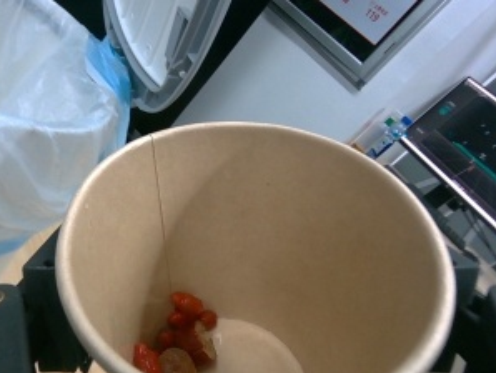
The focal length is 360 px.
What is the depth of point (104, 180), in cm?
8.4
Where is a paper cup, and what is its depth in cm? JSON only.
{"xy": [255, 267], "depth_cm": 13.2}
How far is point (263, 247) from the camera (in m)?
0.126
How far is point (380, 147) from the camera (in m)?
1.461
